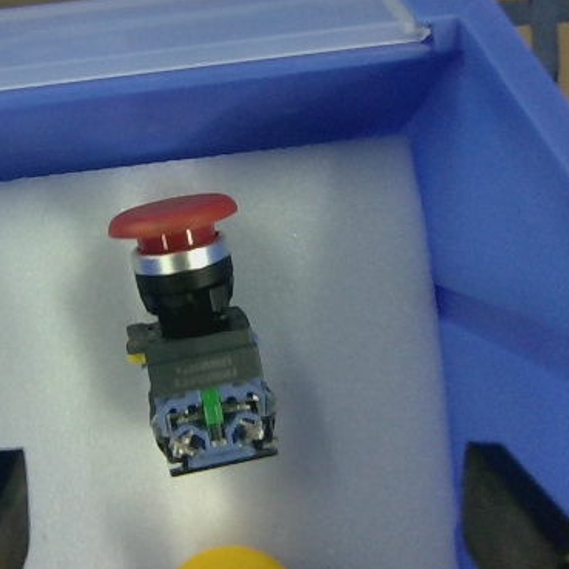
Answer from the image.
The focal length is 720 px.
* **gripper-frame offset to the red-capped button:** Left 0.6 inches; up 1.9 inches; forward 1.9 inches.
